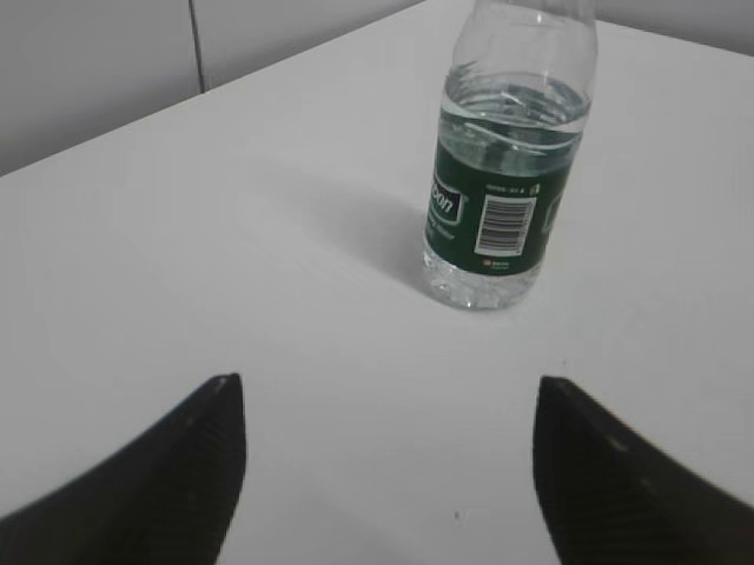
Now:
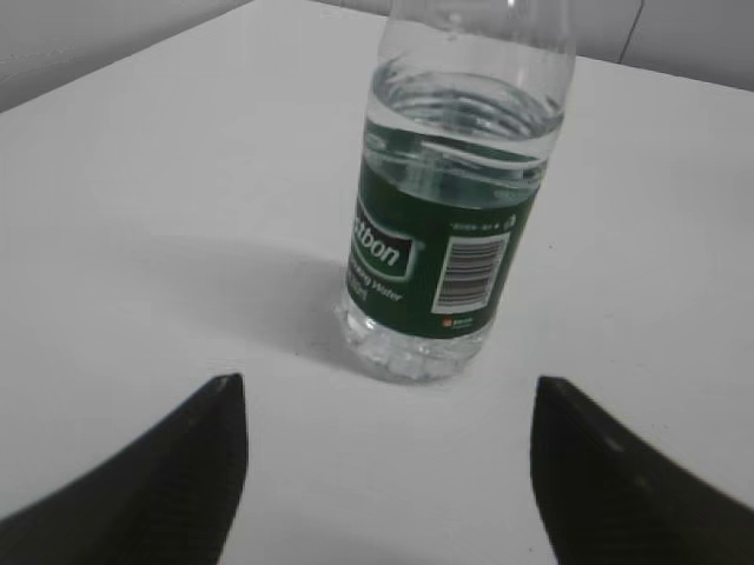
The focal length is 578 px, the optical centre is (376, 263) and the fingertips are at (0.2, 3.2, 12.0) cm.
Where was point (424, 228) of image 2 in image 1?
[469, 186]
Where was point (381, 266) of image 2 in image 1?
[441, 212]
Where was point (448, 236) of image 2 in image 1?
[484, 194]
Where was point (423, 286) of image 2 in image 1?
[468, 231]
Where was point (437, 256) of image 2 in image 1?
[478, 208]
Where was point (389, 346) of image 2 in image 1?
[450, 277]
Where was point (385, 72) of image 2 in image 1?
[458, 74]
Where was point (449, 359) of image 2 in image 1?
[495, 294]
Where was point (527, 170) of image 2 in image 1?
[557, 150]
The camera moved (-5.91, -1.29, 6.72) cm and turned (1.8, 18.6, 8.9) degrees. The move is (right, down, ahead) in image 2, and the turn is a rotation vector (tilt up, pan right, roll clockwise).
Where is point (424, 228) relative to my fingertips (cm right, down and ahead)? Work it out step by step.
Same point in image 1: (469, 186)
Lens distortion: small
Corrected for the turn = (469, 186) rotated by (-1.8, -18.6, -8.9) degrees = (269, 205)
Shift in x = 269 − 424 = -155 px
Pixels from centre = 269 − 376 = -107 px
Depth = (focal length × move right − pixels from centre × move ahead) / shift = (578 × (-5.91) − (-107) × 6.72) / (-155) = (-3415.98 − (-719.04)) / (-155) = -2696.94 / (-155) = 17.4 cm
Right of the camera = (x − centre x) × depth / focal length = (424 − 376) × 17.4 / 578 = 1.4 cm
Down from the camera = (y − centre y) × depth / focal length = (228 − 263) × 17.4 / 578 = -1.1 cm
From the fingertips = (right, down, depth) − fingertips = (1.4, -1.1, 17.4) − (0.2, 3.2, 12.0) = (1.2, -4.3, 5.4) cm
If I closed now, would that point be between the fingertips? no
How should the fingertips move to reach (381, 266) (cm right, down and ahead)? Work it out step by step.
Same point in image 1: (441, 212)
Lens distortion: small
Corrected for the turn = (441, 212) rotated by (-1.8, -18.6, -8.9) degrees = (245, 235)
Shift in x = 245 − 381 = -136 px
Pixels from centre = 245 − 376 = -131 px
Depth = (focal length × move right − pixels from centre × move ahead) / shift = (578 × (-5.91) − (-131) × 6.72) / (-136) = (-3415.98 − (-880.32)) / (-136) = -2535.66 / (-136) = 18.6 cm
Right of the camera = (x − centre x) × depth / focal length = (381 − 376) × 18.6 / 578 = 0.2 cm
Down from the camera = (y − centre y) × depth / focal length = (266 − 263) × 18.6 / 578 = 0.1 cm
From the fingertips = (right, down, depth) − fingertips = (0.2, 0.1, 18.6) − (0.2, 3.2, 12.0) = (0.0, -3.1, 6.6) cm
If I closed now, would that point be between the fingertips? no
